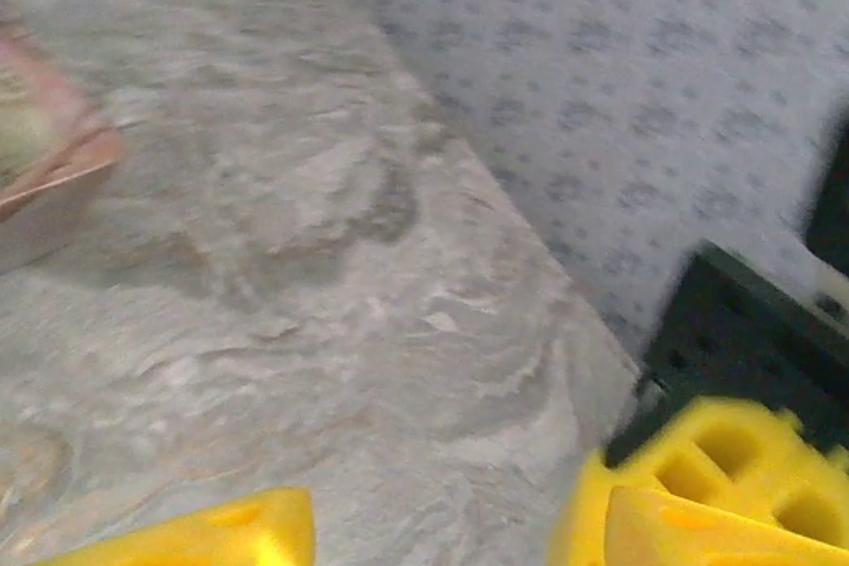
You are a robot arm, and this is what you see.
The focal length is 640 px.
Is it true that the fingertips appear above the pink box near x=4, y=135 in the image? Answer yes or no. No.
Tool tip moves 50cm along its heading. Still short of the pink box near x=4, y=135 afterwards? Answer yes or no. no
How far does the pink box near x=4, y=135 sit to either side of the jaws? It's 20.7cm to the left.
